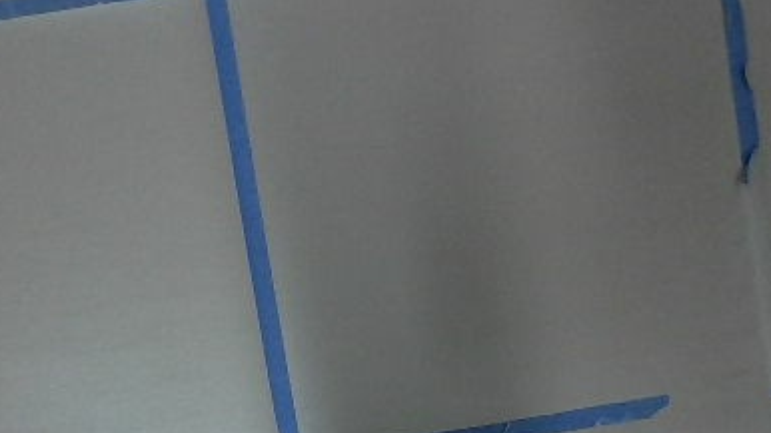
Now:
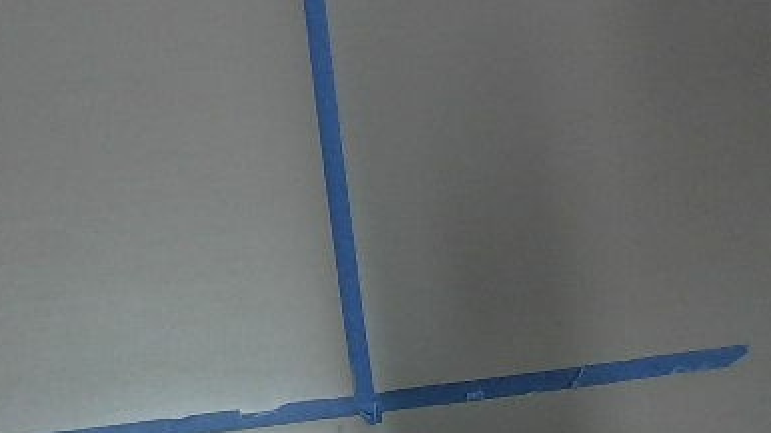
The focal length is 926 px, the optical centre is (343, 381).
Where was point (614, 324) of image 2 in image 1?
[537, 378]
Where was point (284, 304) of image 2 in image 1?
[210, 369]
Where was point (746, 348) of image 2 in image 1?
[666, 398]
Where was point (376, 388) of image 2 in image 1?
out of view
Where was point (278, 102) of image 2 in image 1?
[197, 171]
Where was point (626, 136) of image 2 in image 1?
[539, 195]
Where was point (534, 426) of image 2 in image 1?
out of view
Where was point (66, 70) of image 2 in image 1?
out of view
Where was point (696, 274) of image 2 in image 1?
[614, 327]
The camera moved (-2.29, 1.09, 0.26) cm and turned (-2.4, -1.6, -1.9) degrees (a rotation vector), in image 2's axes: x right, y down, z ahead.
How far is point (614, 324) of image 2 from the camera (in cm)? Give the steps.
In image 1: (537, 378)
Lens distortion: small
With the camera's turn undone = (537, 378) rotated by (2.4, 1.6, 1.9) degrees = (565, 346)
Disparity in x = 565 - 614 = -49 px
Pixels from centre = 565 - 343 = 222 px
Depth = (focal length * move right - pixels from centre * move ahead) / disparity = (926 * (-2.29) - 222 * 0.26) / (-49) = (-2120.54 - 57.72) / (-49) = -2178.26 / (-49) = 44.5 cm
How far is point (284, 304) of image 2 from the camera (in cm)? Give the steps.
In image 1: (210, 369)
Lens distortion: small
With the camera's turn undone = (210, 369) rotated by (2.4, 1.6, 1.9) degrees = (237, 326)
Disparity in x = 237 - 284 = -47 px
Pixels from centre = 237 - 343 = -106 px
Depth = (focal length * move right - pixels from centre * move ahead) / disparity = (926 * (-2.29) - (-106) * 0.26) / (-47) = (-2120.54 - (-27.56)) / (-47) = -2092.98 / (-47) = 44.5 cm
